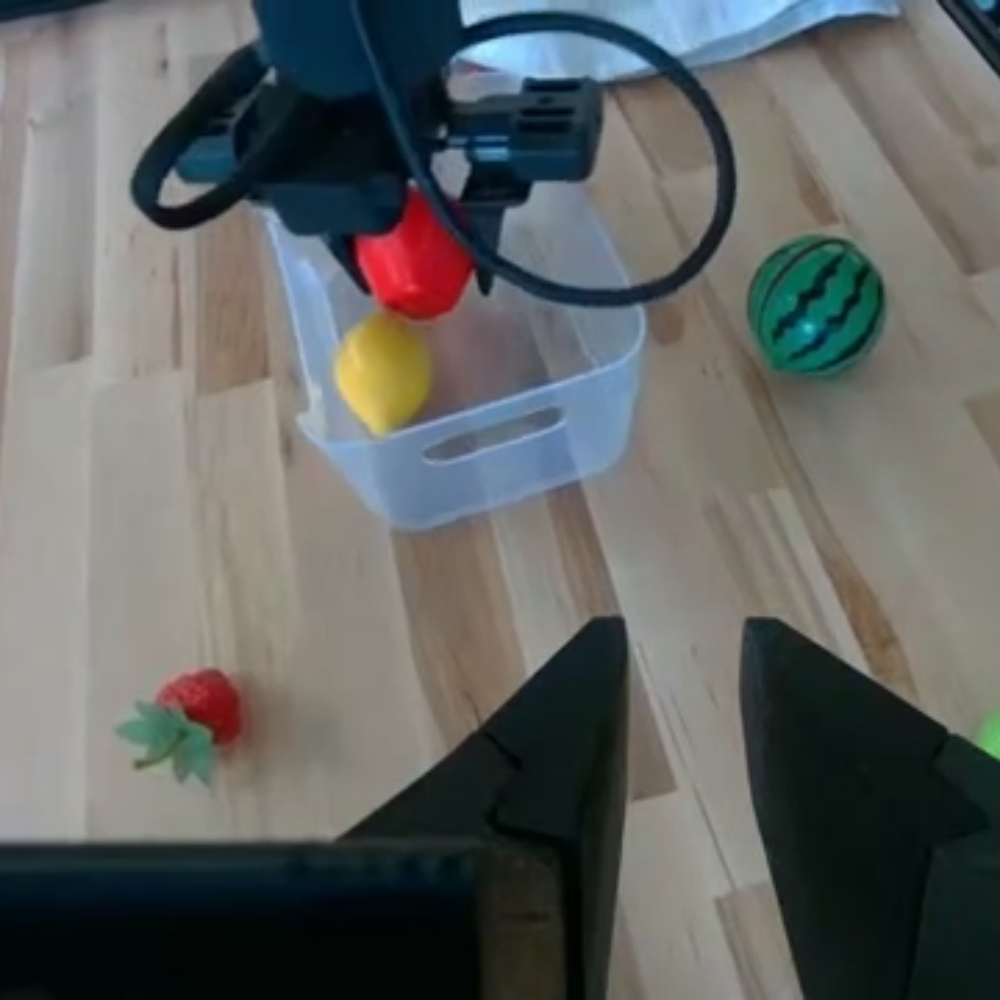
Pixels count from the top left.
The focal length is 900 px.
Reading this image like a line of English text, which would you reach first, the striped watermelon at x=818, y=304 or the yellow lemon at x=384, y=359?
the yellow lemon
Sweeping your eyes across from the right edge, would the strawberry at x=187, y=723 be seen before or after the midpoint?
after
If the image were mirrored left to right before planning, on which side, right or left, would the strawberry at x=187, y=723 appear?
right
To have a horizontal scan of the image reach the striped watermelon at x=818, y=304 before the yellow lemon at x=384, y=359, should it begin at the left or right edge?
right
